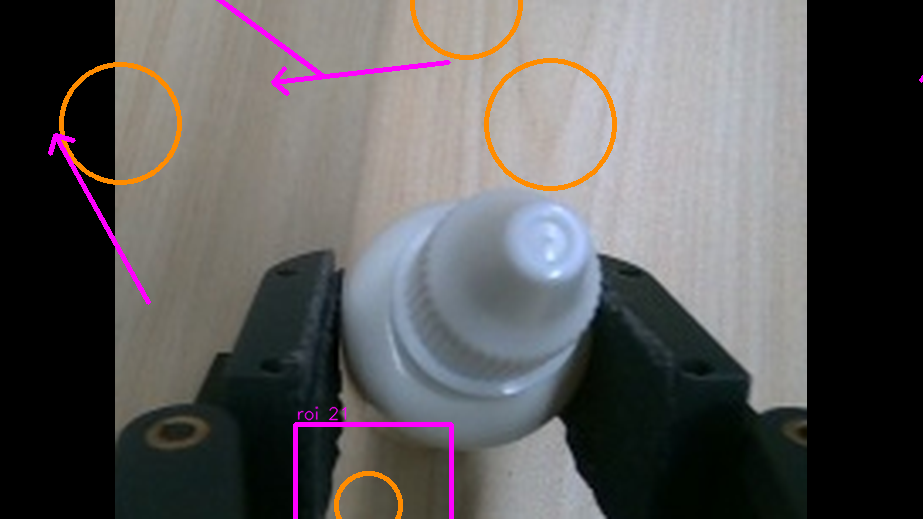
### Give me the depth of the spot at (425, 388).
I'd say 8.7 centimeters.

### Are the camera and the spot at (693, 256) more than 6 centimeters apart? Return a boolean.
True

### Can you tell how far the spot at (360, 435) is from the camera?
Roughly 13.2 centimeters.

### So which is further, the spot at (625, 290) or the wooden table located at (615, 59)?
The wooden table located at (615, 59) is the farther one.

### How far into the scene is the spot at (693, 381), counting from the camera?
That's 7.6 centimeters.

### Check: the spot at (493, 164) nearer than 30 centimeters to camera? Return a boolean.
True

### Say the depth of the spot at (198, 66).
14.2 centimeters, roughly.

